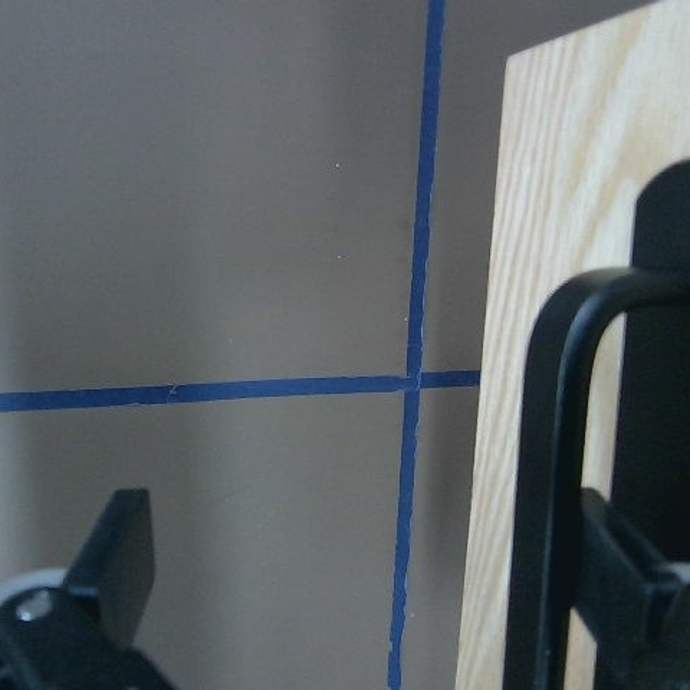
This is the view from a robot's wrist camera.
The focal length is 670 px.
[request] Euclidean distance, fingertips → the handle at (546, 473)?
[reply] Roughly 4.8 cm.
